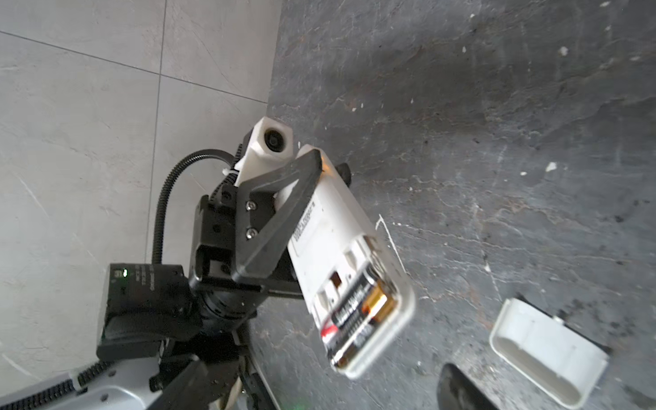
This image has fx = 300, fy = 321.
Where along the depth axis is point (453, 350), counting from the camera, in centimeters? about 24.7 cm
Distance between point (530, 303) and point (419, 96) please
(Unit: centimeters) about 18.5 cm
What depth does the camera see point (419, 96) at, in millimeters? about 285 mm
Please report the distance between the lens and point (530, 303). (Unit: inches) about 8.0 in
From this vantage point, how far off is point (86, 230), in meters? about 0.532 m
